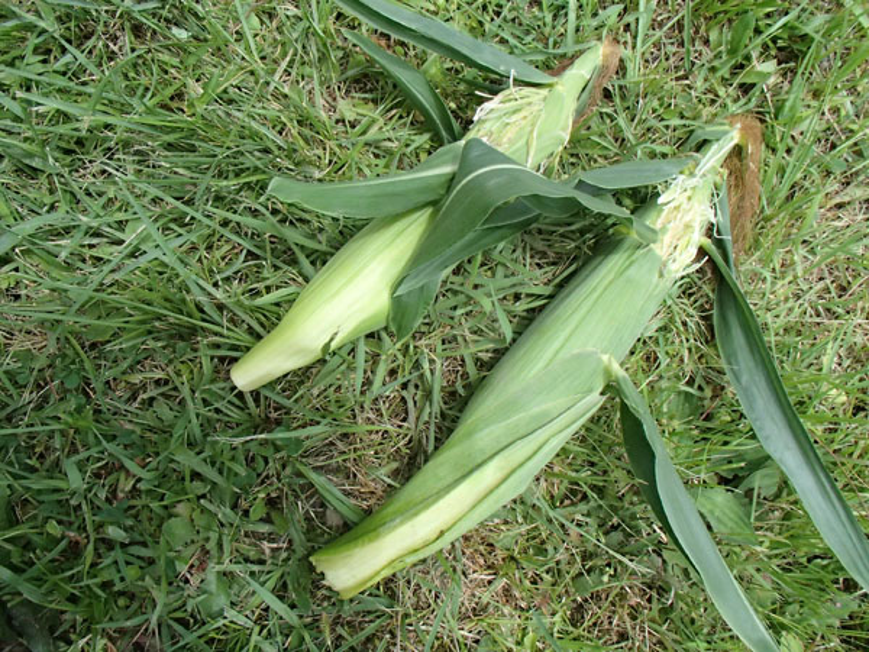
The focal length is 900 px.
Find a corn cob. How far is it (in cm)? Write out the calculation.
Location: (533, 390)
Opposite edges: (351, 594), (737, 129)
Span in pixels = √((737 - 351)² + (594 - 129)²) = 604 px
Physical span ≈ 28.7 cm
Depth = focal length · physical span / span in pixels = 900 · 28.7 / 604 = 42.8 cm
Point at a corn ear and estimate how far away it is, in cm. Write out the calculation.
Location: (404, 232)
Opposite edges: (242, 389), (601, 52)
Span in pixels = √((601 - 242)² + (389 - 52)²) = 492 px
Physical span ≈ 24.2 cm
Depth = focal length · physical span / span in pixels = 900 · 24.2 / 492 = 44.3 cm
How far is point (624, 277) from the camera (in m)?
0.451
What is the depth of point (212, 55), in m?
0.499
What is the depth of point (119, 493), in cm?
46.0
